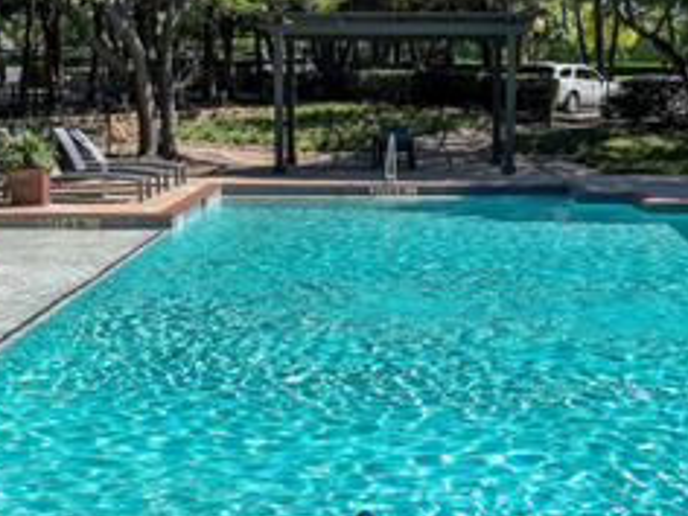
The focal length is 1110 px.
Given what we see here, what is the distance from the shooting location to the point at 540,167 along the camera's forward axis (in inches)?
940

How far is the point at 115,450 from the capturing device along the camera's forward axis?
7242mm

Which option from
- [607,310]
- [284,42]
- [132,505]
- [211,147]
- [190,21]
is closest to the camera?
[132,505]

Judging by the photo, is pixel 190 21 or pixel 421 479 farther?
pixel 190 21

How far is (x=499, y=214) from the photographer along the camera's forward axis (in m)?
18.3

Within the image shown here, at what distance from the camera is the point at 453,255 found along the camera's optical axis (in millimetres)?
14451

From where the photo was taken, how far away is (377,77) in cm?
3964

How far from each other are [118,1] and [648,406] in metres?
17.4

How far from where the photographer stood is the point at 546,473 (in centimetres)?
674

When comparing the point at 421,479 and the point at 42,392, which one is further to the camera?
the point at 42,392

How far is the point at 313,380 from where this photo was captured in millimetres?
8737

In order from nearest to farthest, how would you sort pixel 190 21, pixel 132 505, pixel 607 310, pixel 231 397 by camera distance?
pixel 132 505
pixel 231 397
pixel 607 310
pixel 190 21

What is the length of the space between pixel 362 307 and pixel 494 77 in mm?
15058

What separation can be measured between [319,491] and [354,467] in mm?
414

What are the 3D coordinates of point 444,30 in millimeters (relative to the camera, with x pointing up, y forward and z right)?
(4511, 22084, 2015)

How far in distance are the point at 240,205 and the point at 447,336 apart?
10.2m

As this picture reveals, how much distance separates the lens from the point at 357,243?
15.5 m

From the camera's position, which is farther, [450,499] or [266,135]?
[266,135]

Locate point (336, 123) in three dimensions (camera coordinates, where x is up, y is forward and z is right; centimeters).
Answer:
(392, 3264, -18)

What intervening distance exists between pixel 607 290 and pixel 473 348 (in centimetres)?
310

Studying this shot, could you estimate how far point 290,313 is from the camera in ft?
36.4

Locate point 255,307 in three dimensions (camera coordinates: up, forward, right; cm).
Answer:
(-51, 1138, -89)

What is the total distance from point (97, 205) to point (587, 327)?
907cm
